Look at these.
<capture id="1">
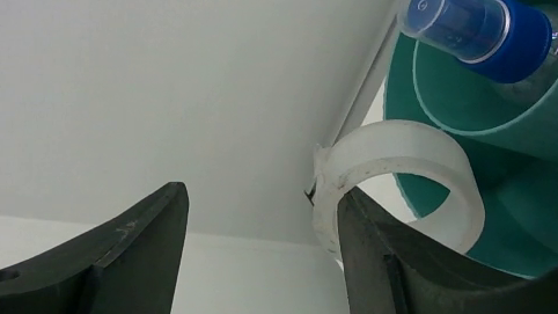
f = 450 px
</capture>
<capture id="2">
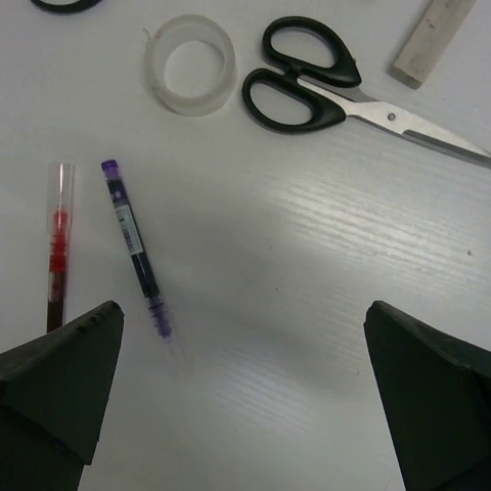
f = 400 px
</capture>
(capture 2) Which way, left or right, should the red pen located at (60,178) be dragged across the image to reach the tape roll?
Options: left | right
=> right
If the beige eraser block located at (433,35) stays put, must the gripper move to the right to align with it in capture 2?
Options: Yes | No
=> Yes
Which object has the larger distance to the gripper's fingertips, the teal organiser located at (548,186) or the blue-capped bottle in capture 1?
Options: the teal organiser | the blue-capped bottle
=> the teal organiser
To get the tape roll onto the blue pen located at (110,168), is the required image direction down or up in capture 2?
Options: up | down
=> down
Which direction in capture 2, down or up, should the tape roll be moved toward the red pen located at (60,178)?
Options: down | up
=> down
